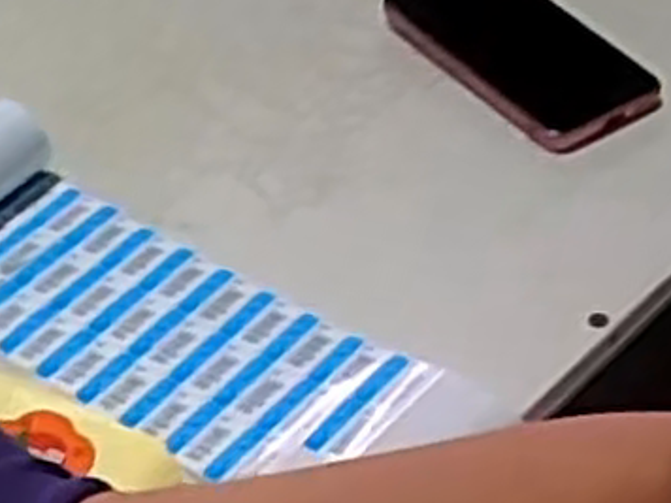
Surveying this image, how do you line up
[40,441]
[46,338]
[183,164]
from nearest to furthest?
[40,441] < [46,338] < [183,164]

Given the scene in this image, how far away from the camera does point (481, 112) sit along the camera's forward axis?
0.770 metres

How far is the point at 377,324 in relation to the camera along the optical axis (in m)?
0.652

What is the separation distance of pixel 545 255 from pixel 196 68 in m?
0.240

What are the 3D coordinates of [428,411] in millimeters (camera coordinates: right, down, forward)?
(42, 72, 618)

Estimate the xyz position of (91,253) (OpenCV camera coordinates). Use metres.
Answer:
(-0.125, 0.001, 0.704)

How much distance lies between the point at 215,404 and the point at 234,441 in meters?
0.026

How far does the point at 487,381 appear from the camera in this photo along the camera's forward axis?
632 mm

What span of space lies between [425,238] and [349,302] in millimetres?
66

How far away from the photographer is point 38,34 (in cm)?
84.8

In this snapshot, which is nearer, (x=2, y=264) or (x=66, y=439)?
(x=66, y=439)

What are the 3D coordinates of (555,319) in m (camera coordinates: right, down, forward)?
(0.104, 0.033, 0.664)

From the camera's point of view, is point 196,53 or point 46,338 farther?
point 196,53

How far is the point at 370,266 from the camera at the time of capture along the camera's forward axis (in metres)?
0.687

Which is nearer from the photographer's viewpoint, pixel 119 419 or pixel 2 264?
pixel 119 419

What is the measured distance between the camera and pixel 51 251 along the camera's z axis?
70.5 centimetres

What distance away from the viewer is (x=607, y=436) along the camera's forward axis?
0.496 meters

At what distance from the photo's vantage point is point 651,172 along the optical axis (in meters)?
0.741

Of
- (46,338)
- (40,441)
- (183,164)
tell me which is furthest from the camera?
(183,164)

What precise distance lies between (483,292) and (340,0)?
27.1 centimetres

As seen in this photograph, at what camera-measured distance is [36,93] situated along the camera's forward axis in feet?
2.582

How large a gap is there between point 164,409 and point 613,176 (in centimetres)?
27.4

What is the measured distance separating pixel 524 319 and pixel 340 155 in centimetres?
15.8
